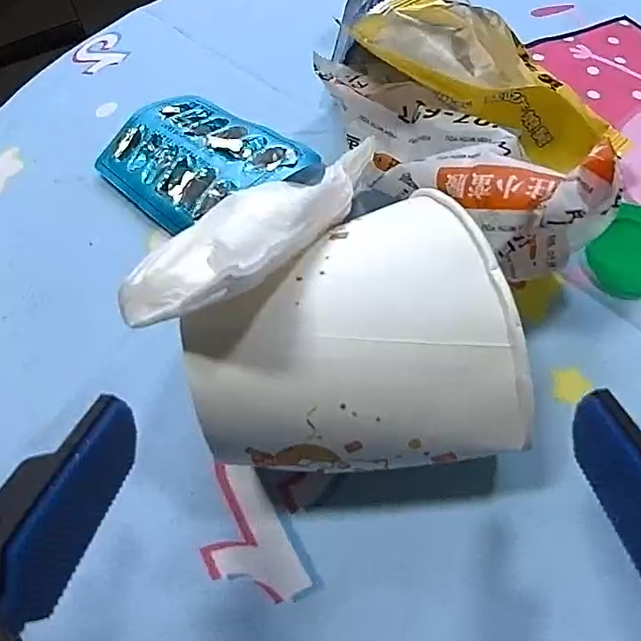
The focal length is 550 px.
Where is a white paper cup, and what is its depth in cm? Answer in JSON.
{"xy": [382, 351], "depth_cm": 12.8}
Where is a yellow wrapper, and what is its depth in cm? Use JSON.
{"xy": [460, 51], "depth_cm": 21.0}
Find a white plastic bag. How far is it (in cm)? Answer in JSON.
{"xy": [254, 231], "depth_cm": 12.9}
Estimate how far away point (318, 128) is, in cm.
25.2
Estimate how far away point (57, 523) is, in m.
0.07
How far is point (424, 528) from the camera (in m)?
0.14
